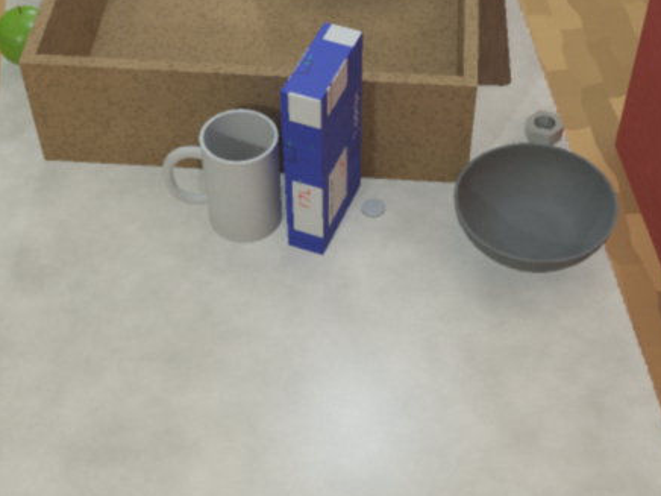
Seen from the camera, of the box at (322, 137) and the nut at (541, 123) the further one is the nut.
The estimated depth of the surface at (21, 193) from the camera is 112 centimeters.
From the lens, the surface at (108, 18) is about 128 centimeters away.
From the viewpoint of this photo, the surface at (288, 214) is 105 centimeters away.
